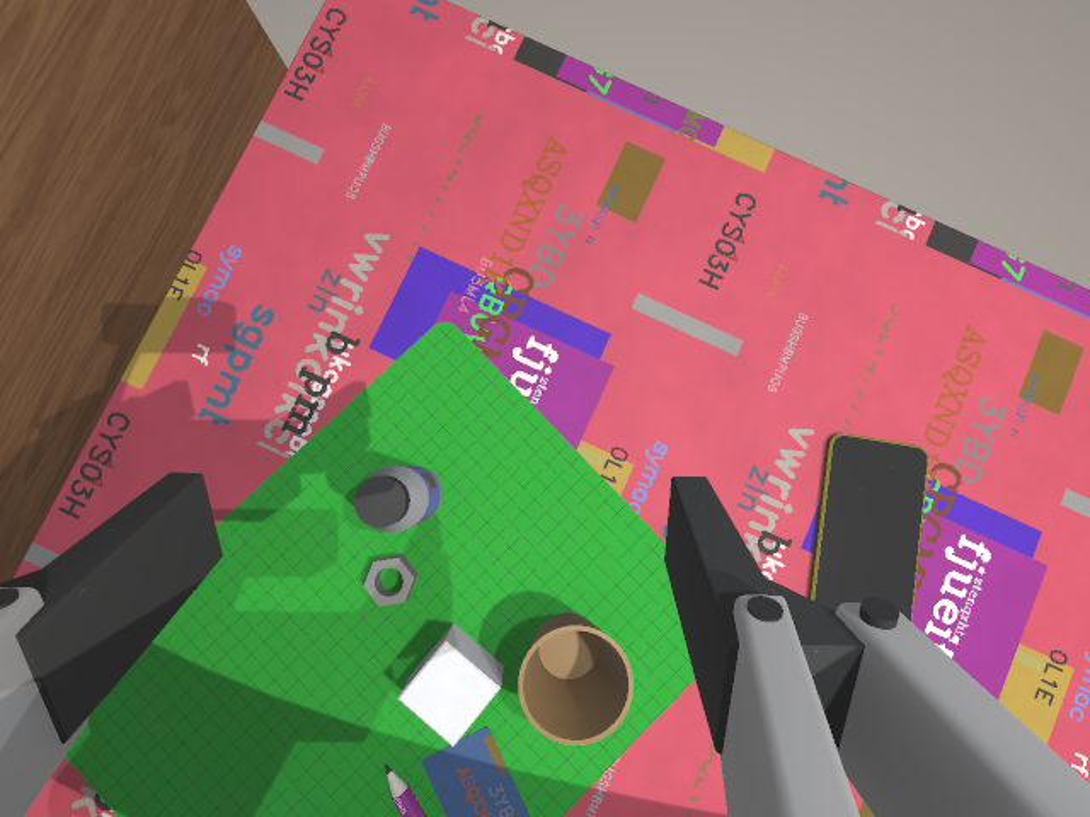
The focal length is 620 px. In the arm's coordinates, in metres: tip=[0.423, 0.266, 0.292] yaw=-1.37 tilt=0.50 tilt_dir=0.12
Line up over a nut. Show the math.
Nut: at (377, 586)
Going straight down, the gripper lands at: (506, 481)
Offset right in the image: about -0.093 m
Offset up in the image: about -0.076 m
Image right, in the arm's axes = (cos(yaw), sin(yaw)) = (cos(-1.37), sin(-1.37)) = (0.199, -0.980)
Image up, in the arm's axes = (-sin(yaw), cos(yaw)) = (0.980, 0.199)
Move = offset right * image right + offset up * image up = -0.093 * (0.199, -0.980) + (-0.076) * (0.980, 0.199) = (-0.093, 0.076) m
New position = tip + move = (0.423, 0.266) + (-0.093, 0.076) = (0.330, 0.342) m
Length of the move = sqrt((-0.093)^2 + 0.076^2) = 0.120 m
Already lined up (within 0.02 m)? 0.120 >= 0.02, so no
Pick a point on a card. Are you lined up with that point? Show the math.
Card: at (474, 778)
Going straight down, the gripper lands at: (506, 481)
Offset right in the image: about -0.021 m
Offset up in the image: about -0.215 m
Image right, in the arm's axes = (cos(yaw), sin(yaw)) = (cos(-1.37), sin(-1.37)) = (0.199, -0.980)
Image up, in the arm's axes = (-sin(yaw), cos(yaw)) = (0.980, 0.199)
Move = offset right * image right + offset up * image up = -0.021 * (0.199, -0.980) + (-0.215) * (0.980, 0.199) = (-0.215, -0.022) m
New position = tip + move = (0.423, 0.266) + (-0.215, -0.022) = (0.208, 0.244) m
Length of the move = sqrt((-0.215)^2 + (-0.022)^2) = 0.216 m
Lined up (within 0.02 m)? 0.216 >= 0.02, so no
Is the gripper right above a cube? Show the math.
Cube: at (452, 685)
Going straight down, the gripper lands at: (506, 481)
Offset right in the image: about -0.033 m
Offset up in the image: about -0.133 m
Image right, in the arm's axes = (cos(yaw), sin(yaw)) = (cos(-1.37), sin(-1.37)) = (0.199, -0.980)
Image up, in the arm's axes = (-sin(yaw), cos(yaw)) = (0.980, 0.199)
Move = offset right * image right + offset up * image up = -0.033 * (0.199, -0.980) + (-0.133) * (0.980, 0.199) = (-0.137, 0.006) m
New position = tip + move = (0.423, 0.266) + (-0.137, 0.006) = (0.286, 0.272) m
Length of the move = sqrt((-0.137)^2 + 0.006^2) = 0.137 m
Lined up (within 0.02 m)? 0.137 >= 0.02, so no
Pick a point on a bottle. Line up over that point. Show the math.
Bottle: at (397, 497)
Going straight down, the gripper lands at: (506, 481)
Offset right in the image: about -0.060 m
Offset up in the image: about -0.007 m
Image right, in the arm's axes = (cos(yaw), sin(yaw)) = (cos(-1.37), sin(-1.37)) = (0.199, -0.980)
Image up, in the arm's axes = (-sin(yaw), cos(yaw)) = (0.980, 0.199)
Move = offset right * image right + offset up * image up = -0.060 * (0.199, -0.980) + (-0.007) * (0.980, 0.199) = (-0.019, 0.057) m
New position = tip + move = (0.423, 0.266) + (-0.019, 0.057) = (0.404, 0.323) m
Length of the move = sqrt((-0.019)^2 + 0.057^2) = 0.060 m
Already lined up (within 0.02 m)? 0.060 >= 0.02, so no
